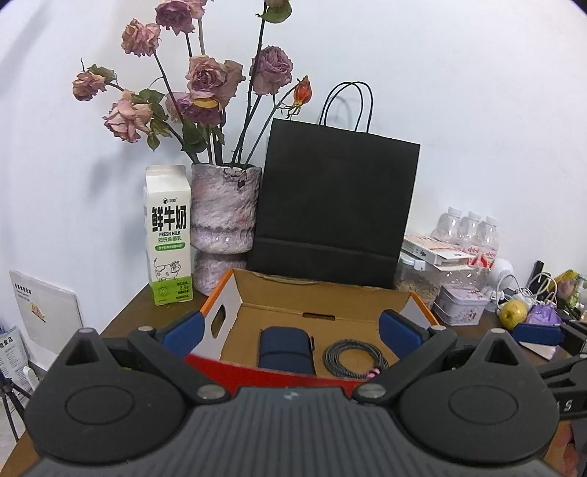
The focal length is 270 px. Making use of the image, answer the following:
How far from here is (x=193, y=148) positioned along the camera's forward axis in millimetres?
404

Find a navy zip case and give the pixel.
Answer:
(286, 349)

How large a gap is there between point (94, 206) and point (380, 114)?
69.9cm

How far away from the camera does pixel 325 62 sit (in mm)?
462

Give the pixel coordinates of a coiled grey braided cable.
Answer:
(354, 358)

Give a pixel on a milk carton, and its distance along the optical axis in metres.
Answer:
[170, 238], 0.410 metres

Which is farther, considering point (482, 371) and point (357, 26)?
point (357, 26)

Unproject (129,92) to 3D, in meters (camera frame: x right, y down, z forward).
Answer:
(-0.226, -0.212, 0.285)

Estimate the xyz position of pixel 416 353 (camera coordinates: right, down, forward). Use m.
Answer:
(0.040, 0.035, 0.076)

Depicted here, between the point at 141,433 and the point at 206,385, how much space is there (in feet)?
0.077

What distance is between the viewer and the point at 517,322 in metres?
0.430

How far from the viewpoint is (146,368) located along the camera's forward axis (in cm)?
7.4

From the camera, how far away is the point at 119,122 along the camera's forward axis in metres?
0.280

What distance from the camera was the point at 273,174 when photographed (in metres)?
0.433

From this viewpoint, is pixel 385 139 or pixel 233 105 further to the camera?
pixel 233 105

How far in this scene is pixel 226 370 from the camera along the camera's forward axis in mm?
244

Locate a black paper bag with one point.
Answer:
[334,209]

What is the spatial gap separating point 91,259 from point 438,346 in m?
0.788

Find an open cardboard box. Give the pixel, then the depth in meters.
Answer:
(323, 298), 0.467 meters

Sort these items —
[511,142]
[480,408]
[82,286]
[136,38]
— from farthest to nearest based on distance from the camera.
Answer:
[82,286], [511,142], [136,38], [480,408]

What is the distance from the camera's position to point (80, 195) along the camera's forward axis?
0.543 meters

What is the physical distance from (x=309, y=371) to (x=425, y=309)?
219 mm
